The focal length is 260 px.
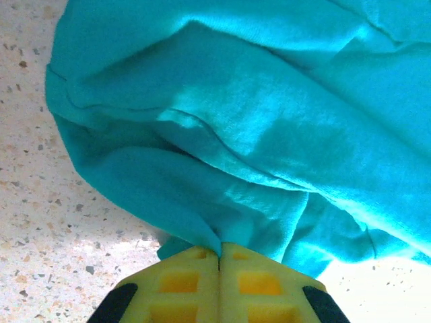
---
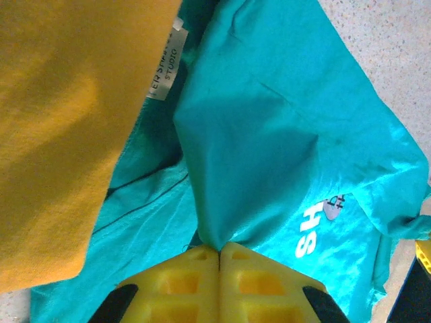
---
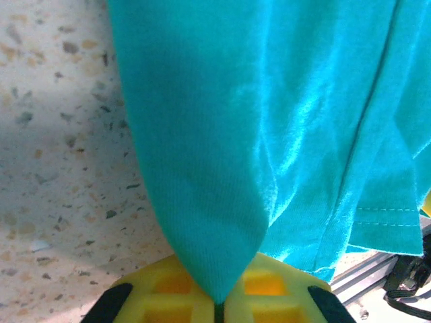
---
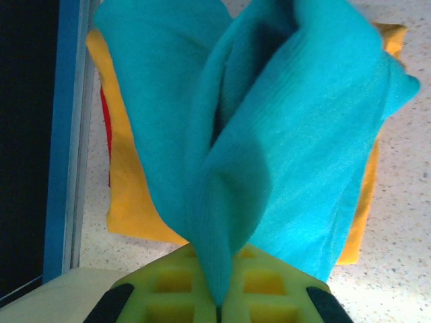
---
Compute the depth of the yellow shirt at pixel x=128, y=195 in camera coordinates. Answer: 260 mm
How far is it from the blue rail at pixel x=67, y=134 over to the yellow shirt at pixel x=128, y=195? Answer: 166 mm
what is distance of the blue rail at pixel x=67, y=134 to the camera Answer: 356 mm
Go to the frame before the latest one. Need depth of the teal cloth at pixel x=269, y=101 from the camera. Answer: 78 mm
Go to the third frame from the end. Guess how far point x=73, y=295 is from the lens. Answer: 142 mm
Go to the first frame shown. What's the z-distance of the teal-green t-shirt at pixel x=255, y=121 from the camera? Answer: 90 mm
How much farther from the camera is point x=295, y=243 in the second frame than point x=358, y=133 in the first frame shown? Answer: 169 mm
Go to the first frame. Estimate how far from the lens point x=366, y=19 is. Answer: 106 mm
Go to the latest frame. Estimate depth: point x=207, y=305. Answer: 56 mm
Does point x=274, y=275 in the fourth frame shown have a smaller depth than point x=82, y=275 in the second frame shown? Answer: yes
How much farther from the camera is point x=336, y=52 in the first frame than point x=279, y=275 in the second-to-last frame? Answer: 37 mm
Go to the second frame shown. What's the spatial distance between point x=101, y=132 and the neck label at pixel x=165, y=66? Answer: 71 mm
